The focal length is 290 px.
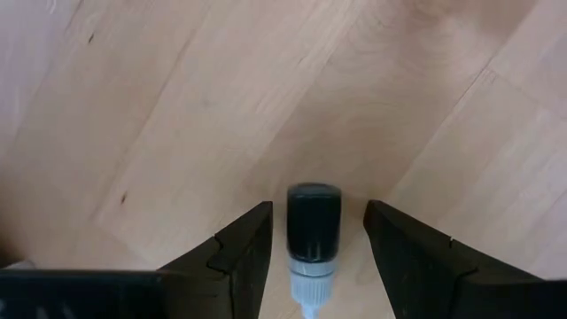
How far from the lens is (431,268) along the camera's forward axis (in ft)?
0.218

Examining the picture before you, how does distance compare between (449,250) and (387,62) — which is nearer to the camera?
(449,250)

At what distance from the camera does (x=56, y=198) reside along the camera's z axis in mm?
114

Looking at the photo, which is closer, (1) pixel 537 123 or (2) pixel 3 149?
(1) pixel 537 123

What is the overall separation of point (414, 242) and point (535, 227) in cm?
5.3

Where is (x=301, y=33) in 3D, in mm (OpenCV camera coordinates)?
(5, -43, 95)

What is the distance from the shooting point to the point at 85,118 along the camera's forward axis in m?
0.108

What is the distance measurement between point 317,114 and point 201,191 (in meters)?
0.051

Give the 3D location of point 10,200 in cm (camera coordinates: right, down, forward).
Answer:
(-11.4, 1.6, 11.7)

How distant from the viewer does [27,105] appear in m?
0.110

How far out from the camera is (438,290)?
6.4 cm

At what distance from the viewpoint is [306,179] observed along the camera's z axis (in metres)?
0.101

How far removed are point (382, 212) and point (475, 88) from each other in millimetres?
49

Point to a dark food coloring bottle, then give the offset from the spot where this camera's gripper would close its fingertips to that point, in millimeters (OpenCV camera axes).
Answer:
[314,232], offset (-1, 4, -16)

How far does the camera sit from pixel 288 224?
0.318 feet

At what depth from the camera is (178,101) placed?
0.103 meters

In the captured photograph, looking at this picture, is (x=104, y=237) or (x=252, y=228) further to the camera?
(x=104, y=237)

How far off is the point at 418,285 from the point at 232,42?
9.2 cm
